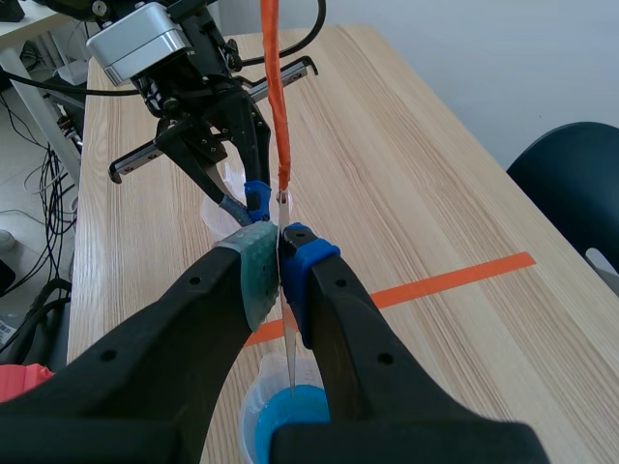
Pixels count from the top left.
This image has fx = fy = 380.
the surface at (539,311) distance from lens	42.2 centimetres
point-to-point distance the surface at (220,264)–the surface at (215,447)	30.8 centimetres
the surface at (215,447) distance from lens	33.2 centimetres
